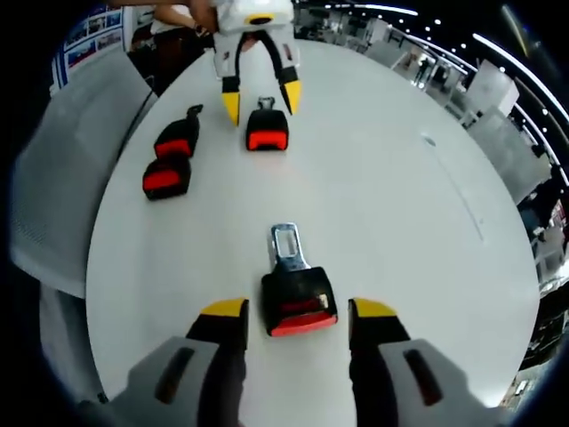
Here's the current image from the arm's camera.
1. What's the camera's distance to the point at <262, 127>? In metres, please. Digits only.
0.197
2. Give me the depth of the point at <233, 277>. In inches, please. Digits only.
5.6
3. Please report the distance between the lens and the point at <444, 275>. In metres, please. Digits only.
0.162
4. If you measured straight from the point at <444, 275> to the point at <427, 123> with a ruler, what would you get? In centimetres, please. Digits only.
47.2
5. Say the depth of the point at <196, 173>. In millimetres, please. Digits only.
189
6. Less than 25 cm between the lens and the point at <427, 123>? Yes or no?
no
